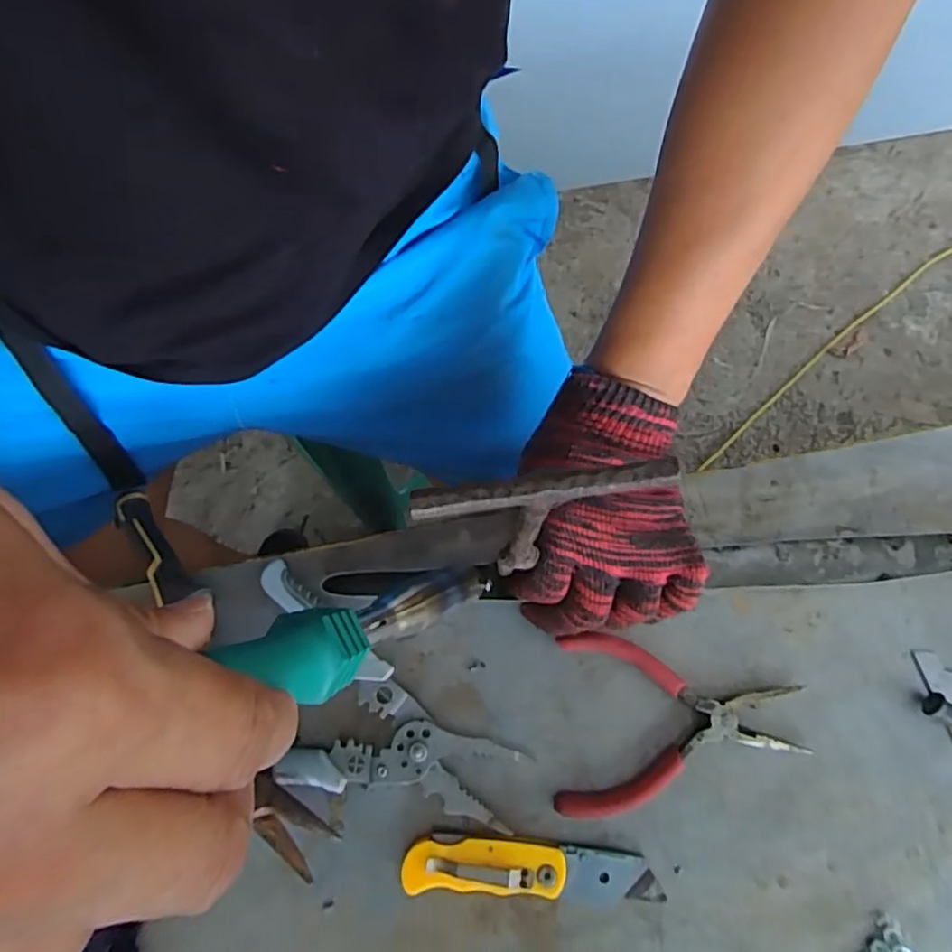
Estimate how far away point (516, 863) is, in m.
0.360
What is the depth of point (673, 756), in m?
0.380
